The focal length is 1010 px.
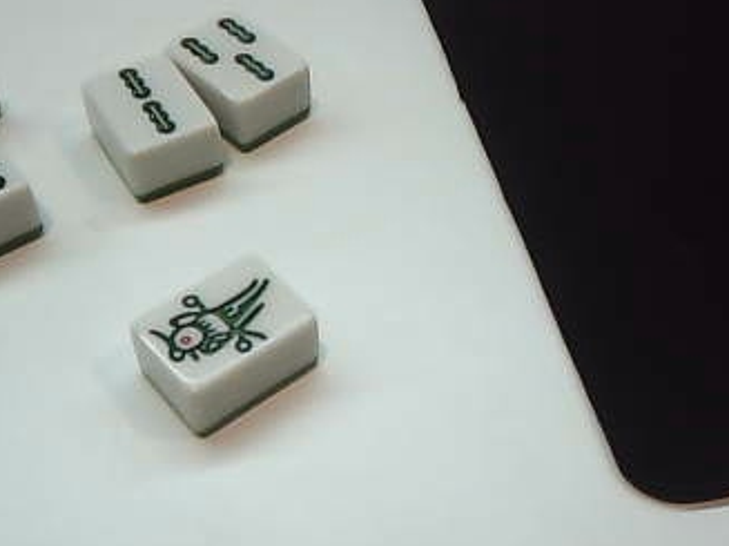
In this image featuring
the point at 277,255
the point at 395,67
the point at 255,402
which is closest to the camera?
the point at 255,402

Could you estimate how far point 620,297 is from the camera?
0.309 metres

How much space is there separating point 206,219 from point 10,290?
6.6 cm

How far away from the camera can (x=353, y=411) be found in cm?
28.3

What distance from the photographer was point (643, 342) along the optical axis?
0.298 m

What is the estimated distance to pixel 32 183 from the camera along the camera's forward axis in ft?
1.121

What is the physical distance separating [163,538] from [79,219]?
12.1 cm

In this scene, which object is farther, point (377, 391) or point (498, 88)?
point (498, 88)

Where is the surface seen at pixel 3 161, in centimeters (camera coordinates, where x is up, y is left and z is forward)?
(3.5, 11.3, 31.6)

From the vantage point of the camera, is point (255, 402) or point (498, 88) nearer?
point (255, 402)

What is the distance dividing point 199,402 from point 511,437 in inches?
3.38

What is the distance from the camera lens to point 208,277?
0.285m

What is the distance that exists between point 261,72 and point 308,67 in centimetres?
4.1

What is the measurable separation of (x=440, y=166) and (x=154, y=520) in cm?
15.8

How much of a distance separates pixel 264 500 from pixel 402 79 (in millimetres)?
181

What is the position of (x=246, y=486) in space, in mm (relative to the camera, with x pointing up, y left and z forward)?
(-57, 32, 266)

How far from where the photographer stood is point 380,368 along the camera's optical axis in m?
0.293

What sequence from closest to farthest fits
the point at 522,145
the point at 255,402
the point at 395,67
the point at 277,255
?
the point at 255,402 → the point at 277,255 → the point at 522,145 → the point at 395,67

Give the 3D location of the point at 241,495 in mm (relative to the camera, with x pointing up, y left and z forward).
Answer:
(-59, 33, 264)

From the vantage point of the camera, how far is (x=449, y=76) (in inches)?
15.03

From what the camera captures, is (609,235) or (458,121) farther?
(458,121)

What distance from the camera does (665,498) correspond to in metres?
0.264

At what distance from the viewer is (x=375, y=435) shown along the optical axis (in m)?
0.277
